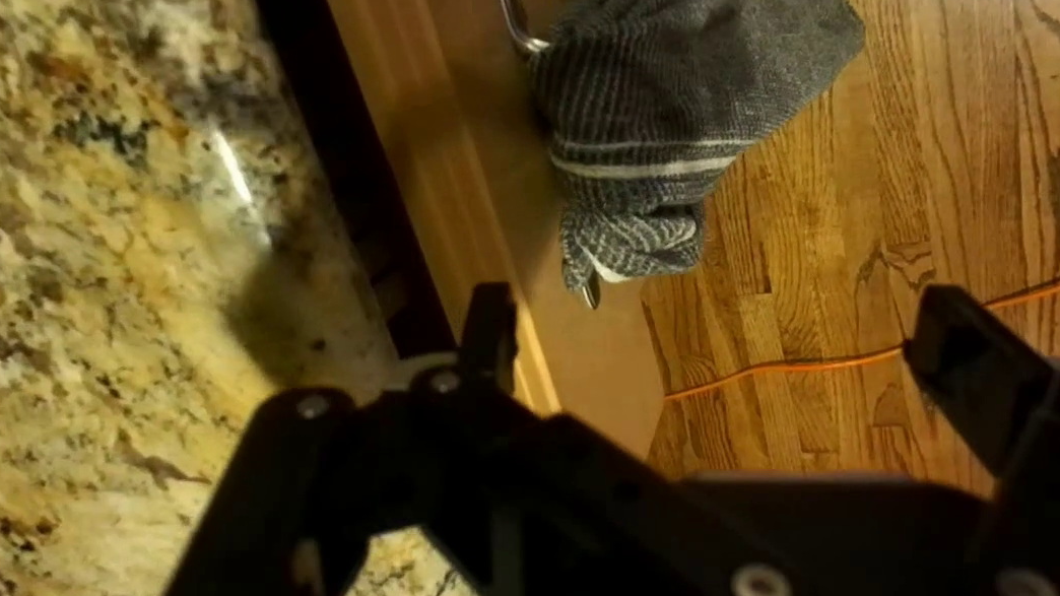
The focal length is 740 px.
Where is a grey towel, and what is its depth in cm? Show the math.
Pixel: (707, 35)
Edges: (562, 15), (741, 152)
Span in pixels = √((741 - 562)² + (152 - 15)²) = 225 px
Actual span ≈ 9.3 cm
Distance = focal length · actual span / span in pixels = 740 · 9.3 / 225 = 30.6 cm
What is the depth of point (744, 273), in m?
1.143
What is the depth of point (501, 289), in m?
0.151
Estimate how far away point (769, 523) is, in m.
0.089
